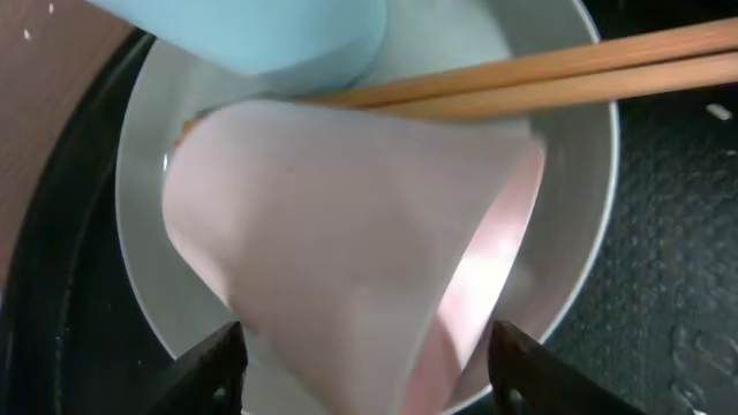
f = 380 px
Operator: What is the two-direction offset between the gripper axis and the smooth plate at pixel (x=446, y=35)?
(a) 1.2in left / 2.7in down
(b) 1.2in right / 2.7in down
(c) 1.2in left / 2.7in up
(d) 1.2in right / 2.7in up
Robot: (d)
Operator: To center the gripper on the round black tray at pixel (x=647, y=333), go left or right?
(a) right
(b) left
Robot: (a)
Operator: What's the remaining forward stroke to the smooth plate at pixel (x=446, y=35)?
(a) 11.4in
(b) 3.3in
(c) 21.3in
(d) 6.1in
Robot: (b)
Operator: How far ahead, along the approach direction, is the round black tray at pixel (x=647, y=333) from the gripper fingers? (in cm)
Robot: 1.2cm
